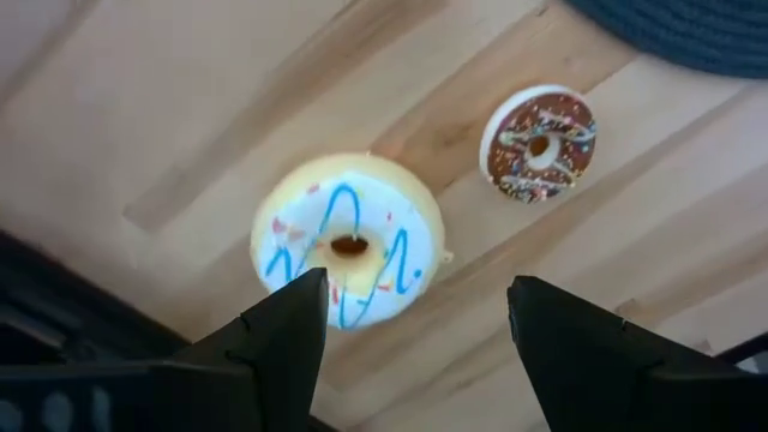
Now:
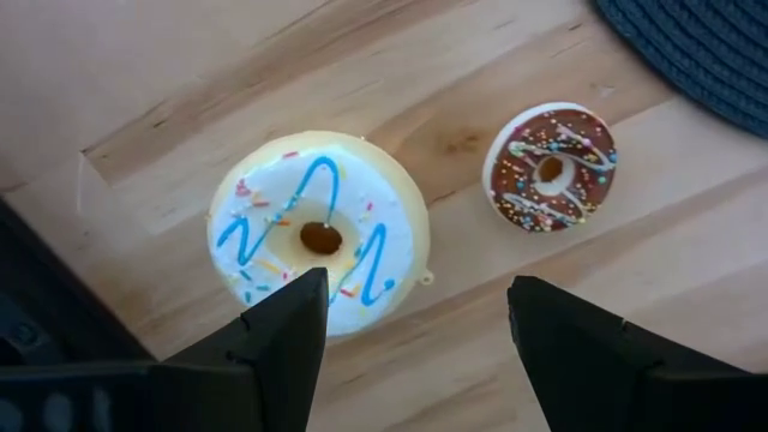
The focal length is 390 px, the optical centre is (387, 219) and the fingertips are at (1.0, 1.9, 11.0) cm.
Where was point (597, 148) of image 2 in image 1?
[577, 123]
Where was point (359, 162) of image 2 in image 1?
[374, 182]
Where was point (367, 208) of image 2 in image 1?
[388, 218]
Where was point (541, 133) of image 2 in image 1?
[526, 121]
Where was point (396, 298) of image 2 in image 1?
[425, 281]
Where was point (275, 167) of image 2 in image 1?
[302, 202]
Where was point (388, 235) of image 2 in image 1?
[409, 235]
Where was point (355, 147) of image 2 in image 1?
[367, 167]
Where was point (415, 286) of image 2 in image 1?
[439, 266]
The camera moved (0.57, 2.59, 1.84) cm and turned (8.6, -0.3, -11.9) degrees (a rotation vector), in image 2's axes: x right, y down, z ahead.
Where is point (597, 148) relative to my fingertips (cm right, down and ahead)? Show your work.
In image 1: (577, 123)
Lens distortion: small
Corrected for the turn = (577, 123) rotated by (-8.6, 0.3, 11.9) degrees = (586, 223)
Shift in y = 223 - 148 = 75 px
Pixels from centre = 223 - 219 = 4 px
Depth = (focal length × move down - pixels from centre × move ahead) / shift = (390 × 2.59 - 4 × 1.84) / 75 = (1010.1 - 7.36) / 75 = 1002.74 / 75 = 13.4 cm
Right of the camera = (x - centre x) × depth / focal length = (597 - 387) × 13.4 / 390 = 7.2 cm
Down from the camera = (y - centre y) × depth / focal length = (148 - 219) × 13.4 / 390 = -2.4 cm
From the fingertips = (right, down, depth) - fingertips = (7.2, -2.4, 13.4) - (1.0, 1.9, 11.0) = (6.2, -4.3, 2.4) cm
Between the fingers? no
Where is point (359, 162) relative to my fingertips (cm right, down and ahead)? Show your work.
In image 1: (374, 182)
Lens distortion: small
Corrected for the turn = (374, 182) rotated by (-8.6, 0.3, 11.9) degrees = (378, 239)
Shift in y = 239 - 162 = 77 px
Pixels from centre = 239 - 219 = 20 px
Depth = (focal length × move down - pixels from centre × move ahead) / shift = (390 × 2.59 - 20 × 1.84) / 77 = (1010.1 - 36.8) / 77 = 973.3 / 77 = 12.6 cm
Right of the camera = (x - centre x) × depth / focal length = (359 - 387) × 12.6 / 390 = -0.9 cm
Down from the camera = (y - centre y) × depth / focal length = (162 - 219) × 12.6 / 390 = -1.8 cm
From the fingertips = (right, down, depth) - fingertips = (-0.9, -1.8, 12.6) - (1.0, 1.9, 11.0) = (-1.9, -3.7, 1.6) cm
Between the fingers? no
